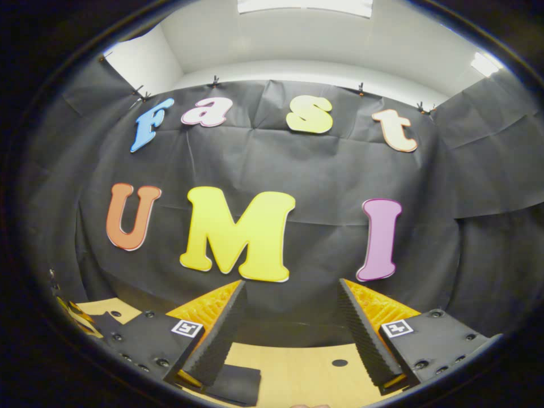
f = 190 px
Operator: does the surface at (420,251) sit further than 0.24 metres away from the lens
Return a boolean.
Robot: true
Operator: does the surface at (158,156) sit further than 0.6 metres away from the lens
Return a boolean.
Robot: true
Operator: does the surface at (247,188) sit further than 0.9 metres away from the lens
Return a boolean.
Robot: false
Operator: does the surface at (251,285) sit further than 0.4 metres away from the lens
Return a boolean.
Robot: true
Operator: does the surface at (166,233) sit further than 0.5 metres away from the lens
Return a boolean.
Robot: true
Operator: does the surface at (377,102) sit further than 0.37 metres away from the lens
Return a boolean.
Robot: true
